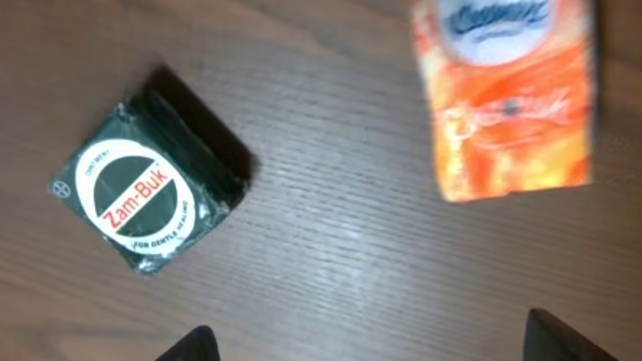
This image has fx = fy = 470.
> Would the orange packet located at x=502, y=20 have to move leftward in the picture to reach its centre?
Yes
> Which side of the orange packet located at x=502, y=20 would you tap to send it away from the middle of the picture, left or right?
Left
